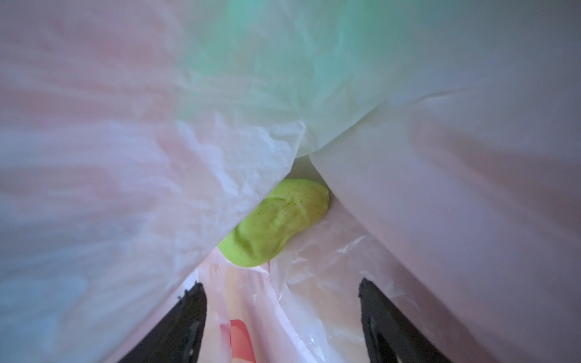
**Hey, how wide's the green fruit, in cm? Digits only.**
3.3

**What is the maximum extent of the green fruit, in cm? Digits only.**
8.2

